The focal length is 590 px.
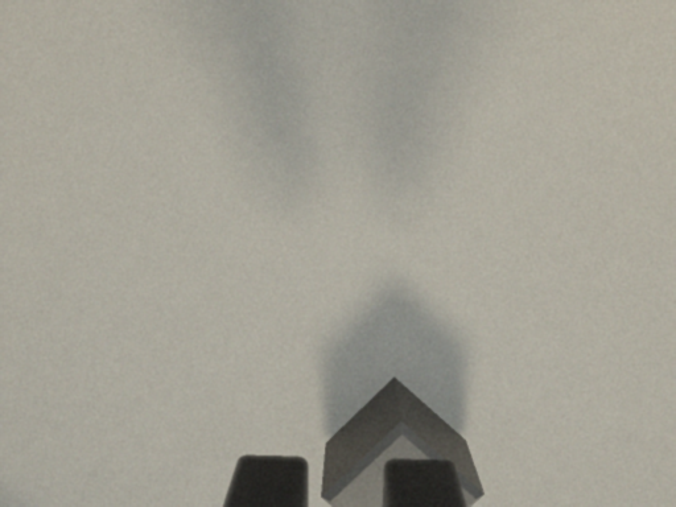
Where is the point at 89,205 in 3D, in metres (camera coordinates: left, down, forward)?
(0.052, -0.010, 0.124)

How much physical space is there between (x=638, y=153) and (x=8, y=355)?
5.58 inches

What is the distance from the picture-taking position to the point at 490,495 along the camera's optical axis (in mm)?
137

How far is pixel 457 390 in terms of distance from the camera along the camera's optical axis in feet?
0.432

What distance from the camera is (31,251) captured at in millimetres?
127

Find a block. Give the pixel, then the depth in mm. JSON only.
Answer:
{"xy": [386, 439], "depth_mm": 111}

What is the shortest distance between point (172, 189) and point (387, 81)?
1.94 inches

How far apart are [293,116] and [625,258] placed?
2.95 inches

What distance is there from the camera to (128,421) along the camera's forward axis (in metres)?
0.135

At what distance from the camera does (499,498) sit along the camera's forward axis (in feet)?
0.451

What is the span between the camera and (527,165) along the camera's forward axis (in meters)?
0.120

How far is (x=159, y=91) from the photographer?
11.9 cm

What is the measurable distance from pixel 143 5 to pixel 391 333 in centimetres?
8.4

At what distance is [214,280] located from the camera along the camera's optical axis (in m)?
0.127

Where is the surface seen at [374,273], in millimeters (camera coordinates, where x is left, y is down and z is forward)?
(-8, 4, 126)
